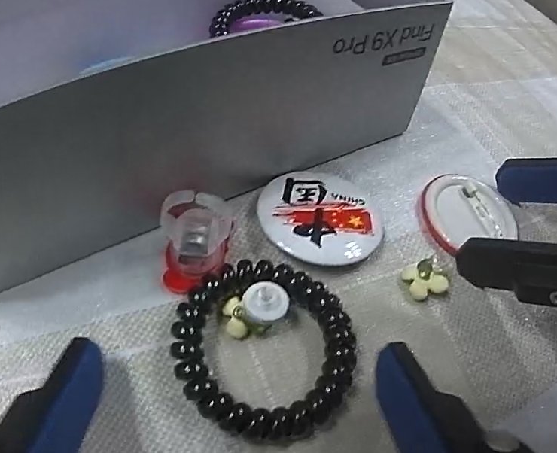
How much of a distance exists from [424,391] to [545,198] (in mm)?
112

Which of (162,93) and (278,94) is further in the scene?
(278,94)

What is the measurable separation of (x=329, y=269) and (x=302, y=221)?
0.017m

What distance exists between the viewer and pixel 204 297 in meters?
0.124

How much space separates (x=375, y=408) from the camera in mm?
120

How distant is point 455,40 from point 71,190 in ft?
0.805

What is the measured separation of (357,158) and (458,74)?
0.104 metres

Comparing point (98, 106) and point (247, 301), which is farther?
point (247, 301)

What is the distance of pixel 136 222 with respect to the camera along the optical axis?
13.8 centimetres

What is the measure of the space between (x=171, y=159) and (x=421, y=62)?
0.098 metres

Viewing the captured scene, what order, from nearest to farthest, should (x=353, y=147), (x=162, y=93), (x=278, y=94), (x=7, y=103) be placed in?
(x=7, y=103) → (x=162, y=93) → (x=278, y=94) → (x=353, y=147)

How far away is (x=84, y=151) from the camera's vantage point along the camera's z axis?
0.348ft

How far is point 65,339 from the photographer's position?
11.9 centimetres

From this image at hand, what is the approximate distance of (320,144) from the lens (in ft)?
0.532

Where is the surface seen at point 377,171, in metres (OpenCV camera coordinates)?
(0.038, -0.021, 0.175)

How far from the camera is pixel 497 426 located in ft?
0.391

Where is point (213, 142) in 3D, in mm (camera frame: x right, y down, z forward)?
(-18, -24, 131)

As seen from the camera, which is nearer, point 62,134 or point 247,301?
point 62,134

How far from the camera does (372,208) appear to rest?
15.7cm

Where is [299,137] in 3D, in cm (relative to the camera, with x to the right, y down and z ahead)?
(0.7, -2.9, 15.2)

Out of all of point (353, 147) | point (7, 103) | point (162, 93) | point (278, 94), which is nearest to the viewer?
point (7, 103)

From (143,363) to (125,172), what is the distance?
5.2cm

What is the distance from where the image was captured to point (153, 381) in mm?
116
